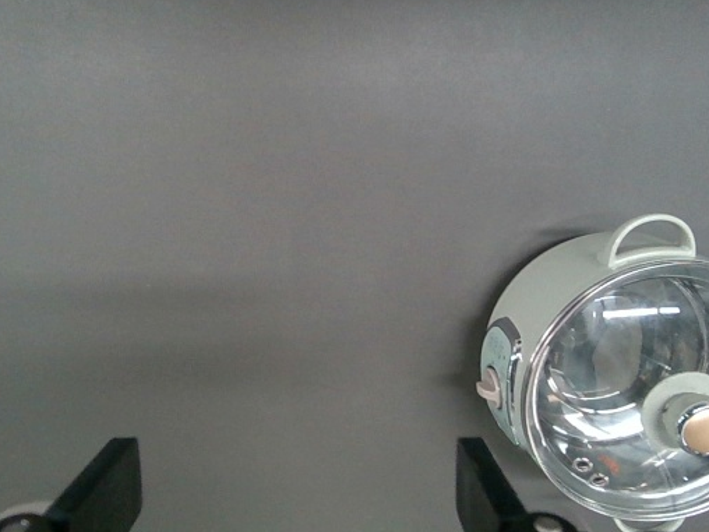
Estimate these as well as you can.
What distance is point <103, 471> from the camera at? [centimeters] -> approx. 13 cm
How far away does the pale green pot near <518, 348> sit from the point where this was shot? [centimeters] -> approx. 49 cm
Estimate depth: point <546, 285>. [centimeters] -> approx. 50 cm
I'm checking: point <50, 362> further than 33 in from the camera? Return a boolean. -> false
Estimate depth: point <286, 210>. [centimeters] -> approx. 55 cm
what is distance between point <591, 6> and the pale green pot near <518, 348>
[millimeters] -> approx. 331 mm
